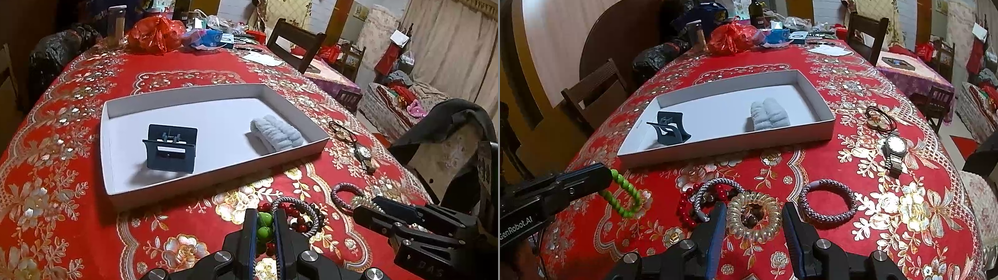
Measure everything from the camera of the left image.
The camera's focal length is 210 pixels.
Input: Can you estimate how wide the blue scrunchie at (x=276, y=133) actually is? [centimetres]
Output: My estimate is 5.2 centimeters.
Input: Now find how far the white tray at (x=111, y=150) is from the blue scrunchie at (x=276, y=133). [centimetres]
Output: Just about 24.5 centimeters.
